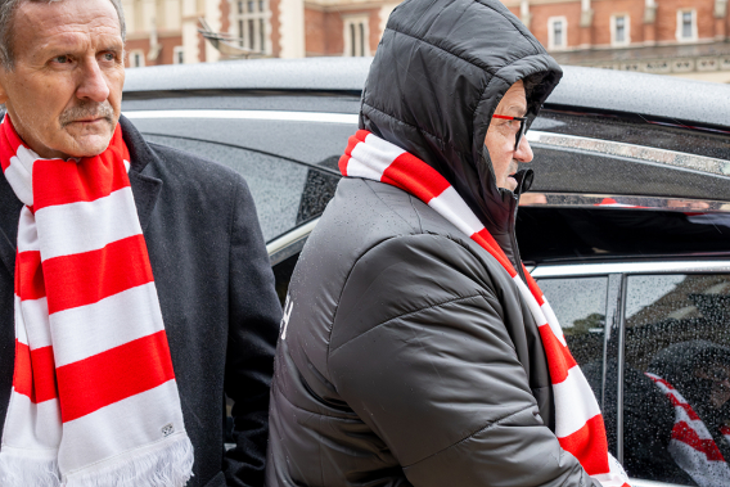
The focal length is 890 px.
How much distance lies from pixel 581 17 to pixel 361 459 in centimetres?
4674

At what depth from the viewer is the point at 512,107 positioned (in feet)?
4.50

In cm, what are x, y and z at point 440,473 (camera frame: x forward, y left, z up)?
(116, -10, -30)

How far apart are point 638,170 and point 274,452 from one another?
0.83 m

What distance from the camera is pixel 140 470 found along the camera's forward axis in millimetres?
1454

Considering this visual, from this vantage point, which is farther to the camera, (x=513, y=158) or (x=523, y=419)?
(x=513, y=158)

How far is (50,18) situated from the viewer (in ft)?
4.82

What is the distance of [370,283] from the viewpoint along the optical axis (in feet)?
3.94

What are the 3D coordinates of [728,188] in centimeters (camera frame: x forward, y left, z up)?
(153, -64, 10)

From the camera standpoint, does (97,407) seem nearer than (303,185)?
Yes

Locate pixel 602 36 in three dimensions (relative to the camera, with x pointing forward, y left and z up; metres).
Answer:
(45.11, -12.17, 10.60)

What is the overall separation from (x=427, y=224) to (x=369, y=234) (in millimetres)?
83

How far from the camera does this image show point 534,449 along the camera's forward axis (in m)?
1.17

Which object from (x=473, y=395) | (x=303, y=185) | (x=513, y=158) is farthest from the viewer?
(x=303, y=185)

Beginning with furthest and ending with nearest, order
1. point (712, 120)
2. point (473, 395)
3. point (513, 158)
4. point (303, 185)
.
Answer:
point (303, 185) > point (712, 120) > point (513, 158) > point (473, 395)

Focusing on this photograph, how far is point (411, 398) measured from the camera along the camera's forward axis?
1.15 m

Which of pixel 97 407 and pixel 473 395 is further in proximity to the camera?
pixel 97 407

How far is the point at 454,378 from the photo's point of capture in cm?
115

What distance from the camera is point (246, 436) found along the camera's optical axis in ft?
5.41

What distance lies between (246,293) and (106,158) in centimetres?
34

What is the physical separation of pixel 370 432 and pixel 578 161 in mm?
746

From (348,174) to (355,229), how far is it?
168 mm

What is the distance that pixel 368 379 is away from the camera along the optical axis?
1.17 meters
